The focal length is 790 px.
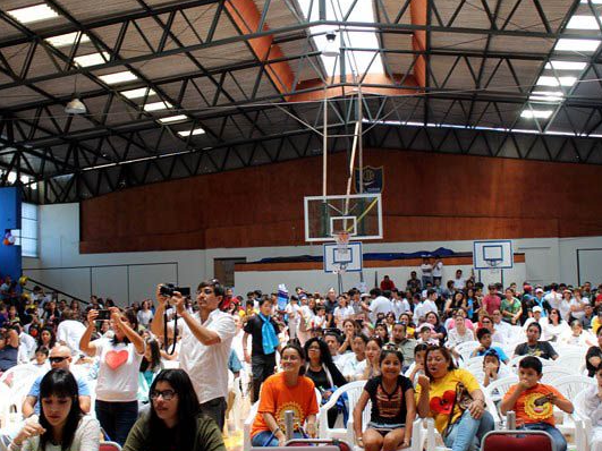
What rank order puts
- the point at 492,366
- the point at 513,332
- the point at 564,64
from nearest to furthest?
the point at 492,366 < the point at 513,332 < the point at 564,64

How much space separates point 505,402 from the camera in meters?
5.80

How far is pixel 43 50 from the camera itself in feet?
52.7

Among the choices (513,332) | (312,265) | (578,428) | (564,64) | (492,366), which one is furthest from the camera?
(312,265)

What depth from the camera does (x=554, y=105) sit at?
75.4 feet

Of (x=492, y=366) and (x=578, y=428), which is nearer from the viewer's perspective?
(x=578, y=428)

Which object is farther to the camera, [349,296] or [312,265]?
[312,265]

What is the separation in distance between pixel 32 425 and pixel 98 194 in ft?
84.7

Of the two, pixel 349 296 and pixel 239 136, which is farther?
pixel 239 136

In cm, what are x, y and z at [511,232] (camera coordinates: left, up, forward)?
(-710, -25, 2701)

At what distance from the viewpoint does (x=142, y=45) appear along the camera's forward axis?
1653cm

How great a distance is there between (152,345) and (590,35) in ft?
36.1

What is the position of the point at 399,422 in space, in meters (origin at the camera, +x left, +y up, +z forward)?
(-0.73, -1.45, 5.88)

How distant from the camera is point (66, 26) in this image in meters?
14.8

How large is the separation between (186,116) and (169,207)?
573cm

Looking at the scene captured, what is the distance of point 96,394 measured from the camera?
614 centimetres

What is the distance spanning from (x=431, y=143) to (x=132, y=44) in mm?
13590

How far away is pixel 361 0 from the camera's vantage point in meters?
17.0

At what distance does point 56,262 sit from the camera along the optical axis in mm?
28700

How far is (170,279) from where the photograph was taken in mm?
28085

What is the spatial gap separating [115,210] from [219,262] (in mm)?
4339

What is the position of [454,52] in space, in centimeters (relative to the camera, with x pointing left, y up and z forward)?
(-348, 394, 1816)

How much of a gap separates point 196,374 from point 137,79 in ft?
48.2
